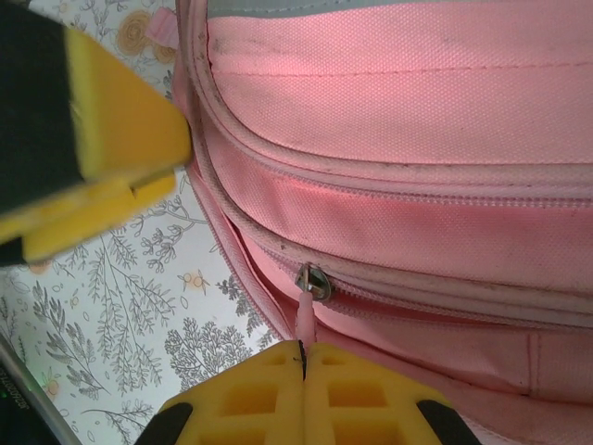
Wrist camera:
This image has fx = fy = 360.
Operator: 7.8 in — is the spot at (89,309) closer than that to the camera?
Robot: no
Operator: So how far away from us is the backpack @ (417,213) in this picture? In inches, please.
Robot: 3.9
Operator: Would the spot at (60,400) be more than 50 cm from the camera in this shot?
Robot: no
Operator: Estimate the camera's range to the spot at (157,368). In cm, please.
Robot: 24.7
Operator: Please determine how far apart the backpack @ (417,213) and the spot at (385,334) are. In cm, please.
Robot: 4.3
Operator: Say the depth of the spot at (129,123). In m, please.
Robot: 0.095
